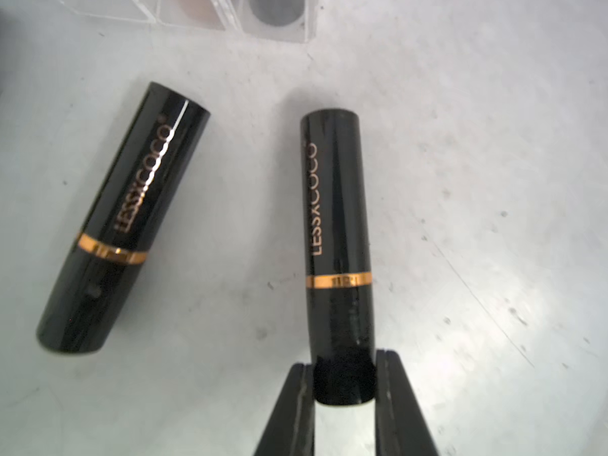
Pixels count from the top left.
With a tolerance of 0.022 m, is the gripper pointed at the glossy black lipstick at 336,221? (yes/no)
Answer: no
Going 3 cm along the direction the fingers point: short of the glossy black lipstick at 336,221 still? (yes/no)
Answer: no
